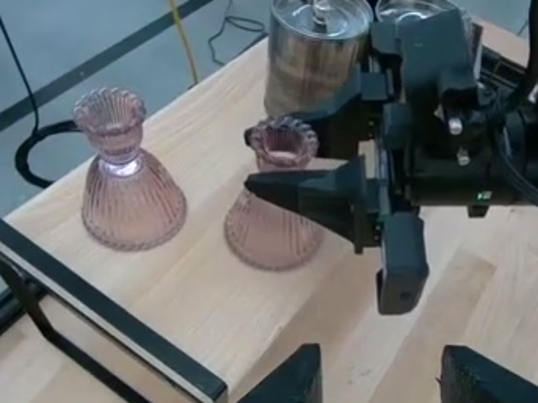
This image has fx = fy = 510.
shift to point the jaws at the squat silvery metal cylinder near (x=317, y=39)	left: 0.020 metres, then up: 0.087 metres
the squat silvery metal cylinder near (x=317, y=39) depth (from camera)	0.350 metres
